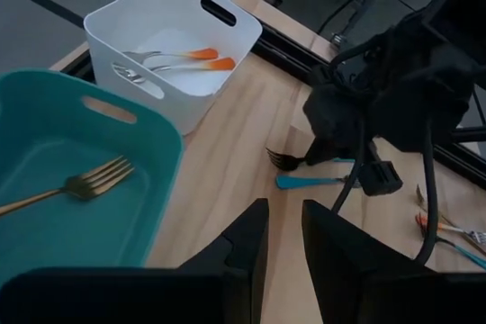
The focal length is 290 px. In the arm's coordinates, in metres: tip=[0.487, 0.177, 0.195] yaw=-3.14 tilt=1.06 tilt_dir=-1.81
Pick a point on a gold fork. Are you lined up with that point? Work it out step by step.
Gold fork: at (91, 184)
Where the gripper would land if it went straight down: (187, 315)
Error right in the image ≈ -0.109 m
Error up in the image ≈ 0.099 m
Image right, in the arm's axes = (cos(yaw), sin(yaw)) = (cos(-3.14), sin(-3.14)) = (-1.000, -0.002)
Image up, in the arm's axes = (-sin(yaw), cos(yaw)) = (0.002, -1.000)
Move = error right × image right + error up × image up = -0.109 × (-1.000, -0.002) + 0.099 × (0.002, -1.000) = (0.109, -0.099) m
New position = tip + move = (0.487, 0.177) + (0.109, -0.099) = (0.596, 0.078) m
Length of the move = √(0.109² + (-0.099)²) = 0.147 m
Lined up (within 0.02 m)? 0.147 ≥ 0.02, so no
